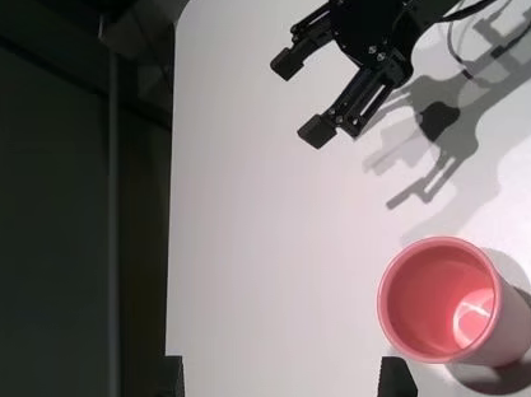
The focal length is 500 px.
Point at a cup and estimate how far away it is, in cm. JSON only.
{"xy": [451, 320], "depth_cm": 32.7}
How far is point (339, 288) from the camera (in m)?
0.406
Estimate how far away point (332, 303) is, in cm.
40.6
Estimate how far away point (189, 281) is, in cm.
55.2
